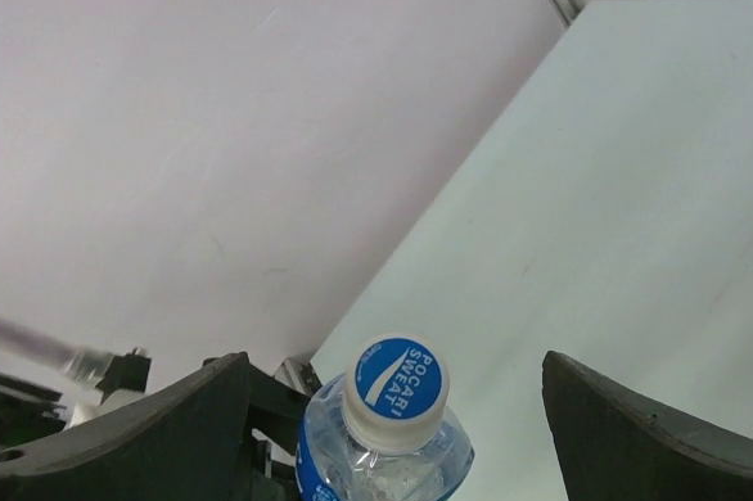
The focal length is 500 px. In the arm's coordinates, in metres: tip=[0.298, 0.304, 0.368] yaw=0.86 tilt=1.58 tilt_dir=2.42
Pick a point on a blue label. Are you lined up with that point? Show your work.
Blue label: at (397, 374)
Spot straight below the gripper: (433, 387)
Error right in the picture ≈ -0.009 m
Error up in the picture ≈ 0.006 m
Picture right, in the arm's axes = (cos(yaw), sin(yaw)) = (cos(0.86), sin(0.86)) = (0.652, 0.758)
Picture up, in the arm's axes = (-sin(yaw), cos(yaw)) = (-0.758, 0.652)
Move = error right * picture right + error up * picture up = -0.009 * (0.652, 0.758) + 0.006 * (-0.758, 0.652) = (-0.010, -0.003) m
Goal = tip + move = (0.298, 0.304) + (-0.010, -0.003) = (0.288, 0.301) m
Length of the move = sqrt((-0.010)^2 + (-0.003)^2) = 0.010 m
Lined up (within 0.02 m)? 0.010 < 0.02, so yes
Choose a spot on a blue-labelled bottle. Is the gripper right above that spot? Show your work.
Blue-labelled bottle: at (383, 454)
Spot straight below the gripper: (433, 387)
Error right in the picture ≈ -0.033 m
Error up in the picture ≈ -0.007 m
Picture right, in the arm's axes = (cos(yaw), sin(yaw)) = (cos(0.86), sin(0.86)) = (0.652, 0.758)
Picture up, in the arm's axes = (-sin(yaw), cos(yaw)) = (-0.758, 0.652)
Move = error right * picture right + error up * picture up = -0.033 * (0.652, 0.758) + (-0.007) * (-0.758, 0.652) = (-0.016, -0.030) m
Goal = tip + move = (0.298, 0.304) + (-0.016, -0.030) = (0.282, 0.274) m
Length of the move = sqrt((-0.016)^2 + (-0.030)^2) = 0.034 m
Lined up (within 0.02 m)? 0.034 >= 0.02, so no
